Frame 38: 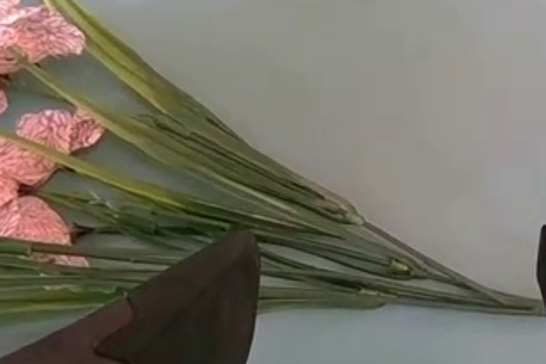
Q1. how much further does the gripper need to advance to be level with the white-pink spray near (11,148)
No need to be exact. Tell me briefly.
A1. About 64 mm along the axis.

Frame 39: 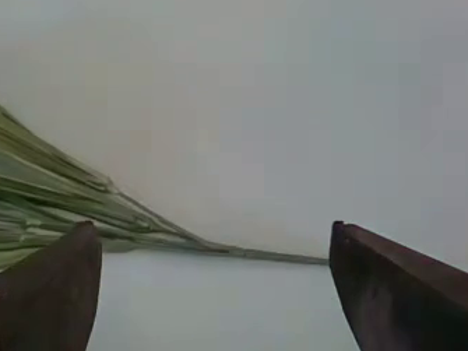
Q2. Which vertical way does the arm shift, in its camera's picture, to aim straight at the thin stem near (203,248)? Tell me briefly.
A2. Direction: down.

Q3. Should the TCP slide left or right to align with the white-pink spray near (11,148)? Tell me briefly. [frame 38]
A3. left

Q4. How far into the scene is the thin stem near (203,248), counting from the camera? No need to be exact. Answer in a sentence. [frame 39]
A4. The thin stem near (203,248) sits about 244 mm away.

